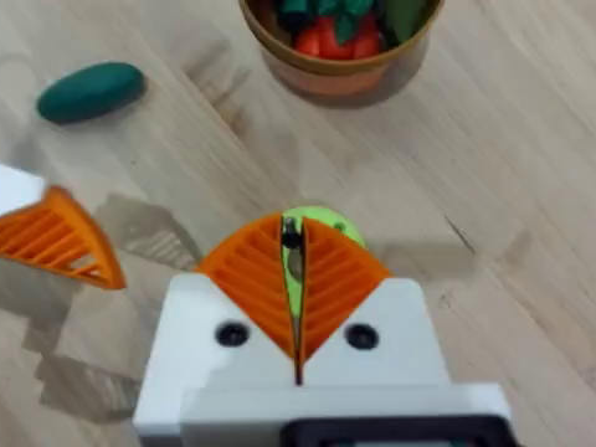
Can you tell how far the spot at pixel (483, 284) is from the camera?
~372 millimeters
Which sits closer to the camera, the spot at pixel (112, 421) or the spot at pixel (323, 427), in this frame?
the spot at pixel (323, 427)
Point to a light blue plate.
No light blue plate in view, so I can't say.
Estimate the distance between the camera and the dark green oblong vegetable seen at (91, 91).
~352 millimeters
